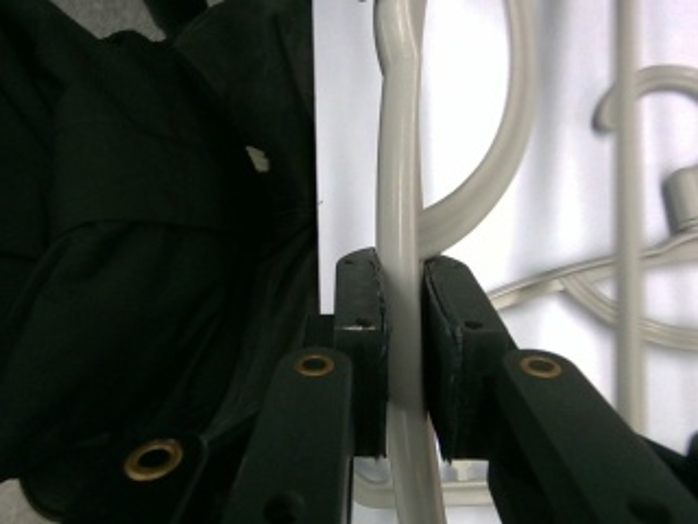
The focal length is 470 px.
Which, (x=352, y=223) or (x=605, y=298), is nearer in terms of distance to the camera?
(x=605, y=298)

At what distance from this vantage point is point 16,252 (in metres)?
0.274

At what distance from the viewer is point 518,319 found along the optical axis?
216 millimetres

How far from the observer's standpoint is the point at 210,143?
1.044ft

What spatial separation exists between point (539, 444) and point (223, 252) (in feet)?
0.876

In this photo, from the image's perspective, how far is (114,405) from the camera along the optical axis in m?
0.281

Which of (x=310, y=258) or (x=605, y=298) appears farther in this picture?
(x=310, y=258)

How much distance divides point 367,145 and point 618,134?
121 mm

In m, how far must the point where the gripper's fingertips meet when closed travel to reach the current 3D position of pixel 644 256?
0.153

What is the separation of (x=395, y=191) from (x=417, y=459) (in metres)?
0.053

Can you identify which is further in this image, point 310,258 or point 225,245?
point 310,258

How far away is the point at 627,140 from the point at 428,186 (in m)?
0.096

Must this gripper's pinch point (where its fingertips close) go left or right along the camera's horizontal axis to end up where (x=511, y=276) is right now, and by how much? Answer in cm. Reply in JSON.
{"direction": "right", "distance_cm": 6.5}

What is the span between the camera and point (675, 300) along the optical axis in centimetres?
20.6

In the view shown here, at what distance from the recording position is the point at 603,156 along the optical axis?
22.3cm

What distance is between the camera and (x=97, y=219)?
0.827 feet

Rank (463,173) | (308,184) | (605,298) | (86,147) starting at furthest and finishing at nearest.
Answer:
(308,184), (86,147), (463,173), (605,298)

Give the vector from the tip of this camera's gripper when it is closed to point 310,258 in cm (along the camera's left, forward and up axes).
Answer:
(3.8, 22.6, 1.1)

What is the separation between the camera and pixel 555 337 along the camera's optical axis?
0.696ft

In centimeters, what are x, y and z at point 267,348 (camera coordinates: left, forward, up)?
(5.4, 31.5, -5.7)

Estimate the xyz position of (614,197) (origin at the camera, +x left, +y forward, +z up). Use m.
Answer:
(-0.124, 0.219, 0.030)

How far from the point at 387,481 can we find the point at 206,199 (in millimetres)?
194

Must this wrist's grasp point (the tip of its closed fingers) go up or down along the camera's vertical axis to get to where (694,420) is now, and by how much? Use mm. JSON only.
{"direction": "down", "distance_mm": 59}

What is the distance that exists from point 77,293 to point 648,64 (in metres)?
0.313

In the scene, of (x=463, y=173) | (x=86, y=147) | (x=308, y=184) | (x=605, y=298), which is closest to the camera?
(x=605, y=298)

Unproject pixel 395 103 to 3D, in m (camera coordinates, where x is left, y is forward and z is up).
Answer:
(-0.009, 0.093, 0.031)

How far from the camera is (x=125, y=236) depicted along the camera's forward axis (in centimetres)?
25.9
